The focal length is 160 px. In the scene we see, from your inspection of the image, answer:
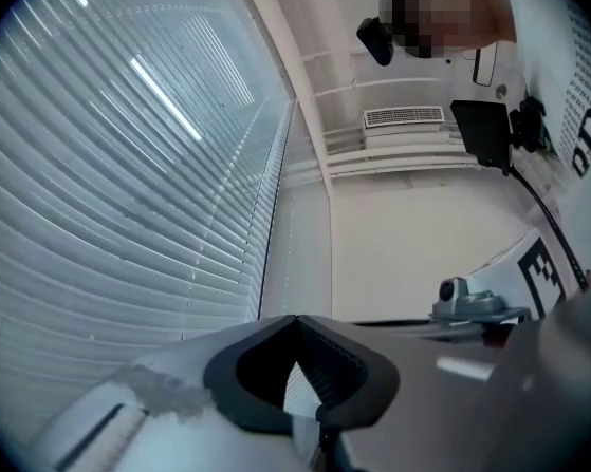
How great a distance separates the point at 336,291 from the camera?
169.0 centimetres

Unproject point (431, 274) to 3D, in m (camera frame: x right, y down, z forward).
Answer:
(1.540, 0.439, 1.474)

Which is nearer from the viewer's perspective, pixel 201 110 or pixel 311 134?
pixel 201 110

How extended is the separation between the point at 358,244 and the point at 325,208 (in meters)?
0.644

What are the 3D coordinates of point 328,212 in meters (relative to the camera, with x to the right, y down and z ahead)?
(0.385, -0.272, 1.835)

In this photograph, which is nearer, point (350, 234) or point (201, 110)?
point (201, 110)

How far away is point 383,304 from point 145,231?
6.268 feet

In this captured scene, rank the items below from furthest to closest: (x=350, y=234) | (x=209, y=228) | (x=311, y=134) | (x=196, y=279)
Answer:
(x=350, y=234) > (x=311, y=134) > (x=209, y=228) > (x=196, y=279)

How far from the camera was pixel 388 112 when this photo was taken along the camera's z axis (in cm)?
145.8

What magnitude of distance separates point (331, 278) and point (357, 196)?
1236 mm

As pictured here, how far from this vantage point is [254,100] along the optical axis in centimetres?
43.8

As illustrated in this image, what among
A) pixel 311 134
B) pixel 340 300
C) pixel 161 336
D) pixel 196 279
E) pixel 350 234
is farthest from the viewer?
pixel 350 234

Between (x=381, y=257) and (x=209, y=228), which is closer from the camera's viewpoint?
(x=209, y=228)

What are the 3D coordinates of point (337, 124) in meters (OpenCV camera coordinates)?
(0.643, -1.674, 2.045)

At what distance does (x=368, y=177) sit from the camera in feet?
7.389

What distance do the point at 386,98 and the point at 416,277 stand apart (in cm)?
241.4

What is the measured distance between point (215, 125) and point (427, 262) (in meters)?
2.187

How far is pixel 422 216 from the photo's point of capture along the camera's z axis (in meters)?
1.771

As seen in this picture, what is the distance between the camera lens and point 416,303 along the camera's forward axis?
1.412 m

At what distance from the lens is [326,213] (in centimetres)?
168.5

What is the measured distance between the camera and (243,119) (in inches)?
14.97

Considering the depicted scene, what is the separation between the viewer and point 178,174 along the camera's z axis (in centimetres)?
20.6

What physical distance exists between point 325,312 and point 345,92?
2.652 metres
